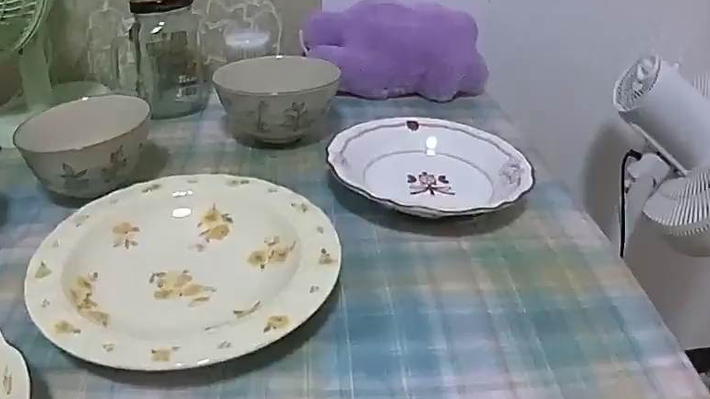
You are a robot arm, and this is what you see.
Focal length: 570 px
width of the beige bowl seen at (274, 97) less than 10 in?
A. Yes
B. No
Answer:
A
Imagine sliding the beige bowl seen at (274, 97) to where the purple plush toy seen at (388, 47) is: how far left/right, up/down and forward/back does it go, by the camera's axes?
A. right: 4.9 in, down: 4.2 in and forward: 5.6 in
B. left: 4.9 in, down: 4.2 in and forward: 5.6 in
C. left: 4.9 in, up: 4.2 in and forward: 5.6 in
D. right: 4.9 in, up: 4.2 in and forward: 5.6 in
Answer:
D
